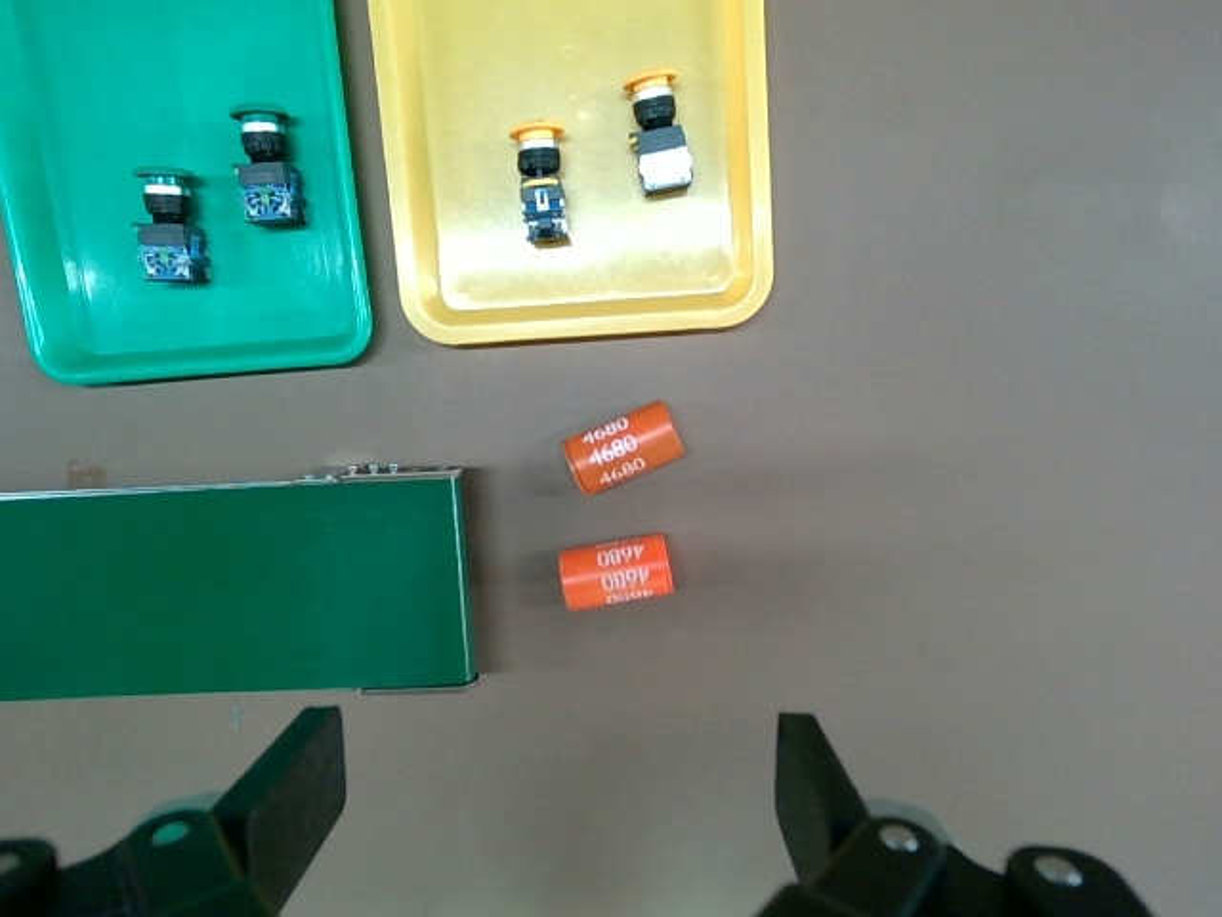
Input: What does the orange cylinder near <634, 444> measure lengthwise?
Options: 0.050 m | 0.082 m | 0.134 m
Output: 0.082 m
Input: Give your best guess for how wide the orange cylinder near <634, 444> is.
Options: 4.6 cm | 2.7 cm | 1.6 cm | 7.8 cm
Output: 4.6 cm
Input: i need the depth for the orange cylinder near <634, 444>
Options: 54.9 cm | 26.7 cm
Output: 54.9 cm
